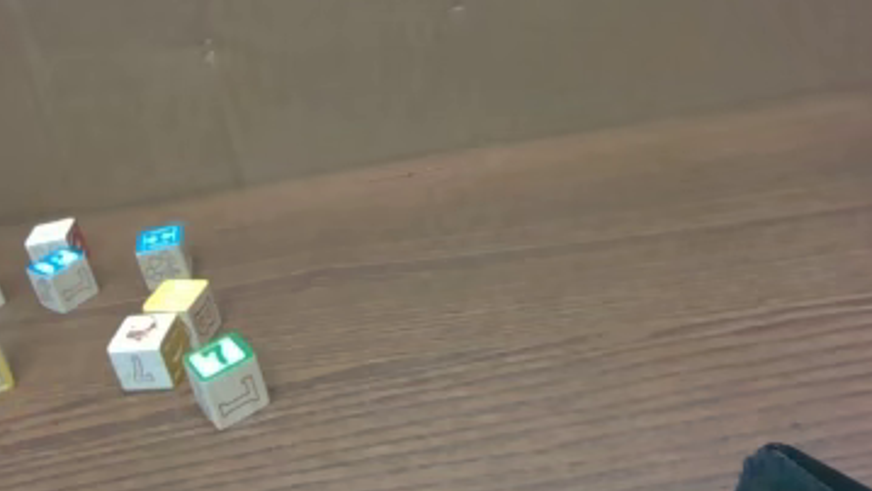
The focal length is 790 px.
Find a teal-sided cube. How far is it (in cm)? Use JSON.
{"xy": [219, 365], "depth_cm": 38.3}
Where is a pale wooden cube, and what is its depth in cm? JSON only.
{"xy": [151, 343], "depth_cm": 41.5}
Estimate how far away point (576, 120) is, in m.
0.61
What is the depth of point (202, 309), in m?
0.45
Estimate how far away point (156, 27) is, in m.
0.60
